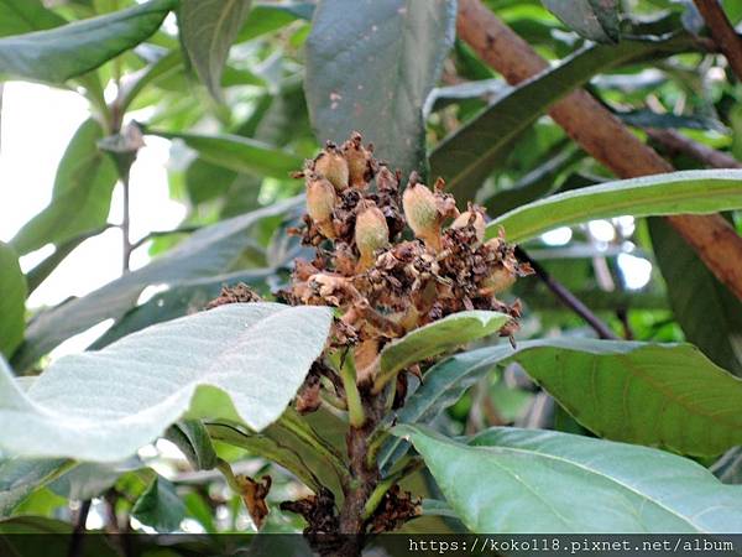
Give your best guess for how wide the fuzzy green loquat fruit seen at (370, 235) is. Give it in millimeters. 9 millimeters wide.
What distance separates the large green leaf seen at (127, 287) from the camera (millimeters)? 640 millimeters.
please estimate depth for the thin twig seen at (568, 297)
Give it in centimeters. The depth is 67.9 centimeters.
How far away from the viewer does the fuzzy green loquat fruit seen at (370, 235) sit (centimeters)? That's 42.1 centimeters.
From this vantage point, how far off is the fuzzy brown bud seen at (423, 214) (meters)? The fuzzy brown bud seen at (423, 214) sits about 0.425 meters away.
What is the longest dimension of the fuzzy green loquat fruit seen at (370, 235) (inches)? It comes to about 0.7 inches.
